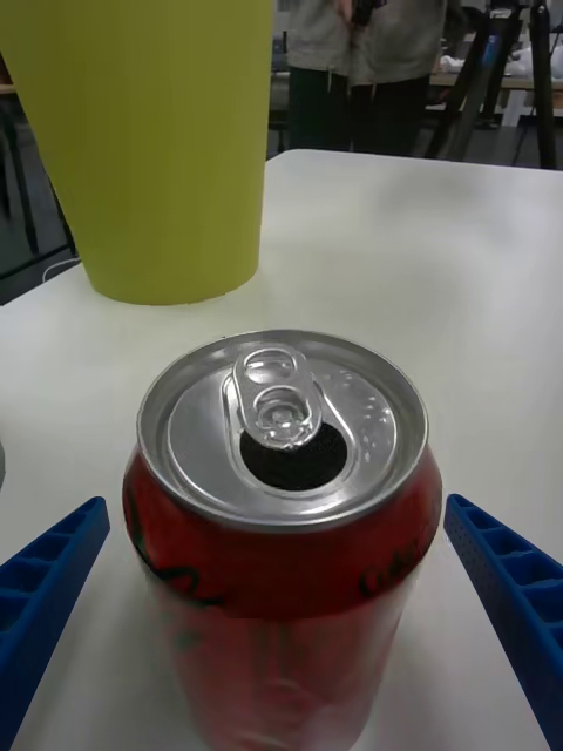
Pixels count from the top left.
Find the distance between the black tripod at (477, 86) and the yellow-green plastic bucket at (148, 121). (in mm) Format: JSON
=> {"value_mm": 1106}
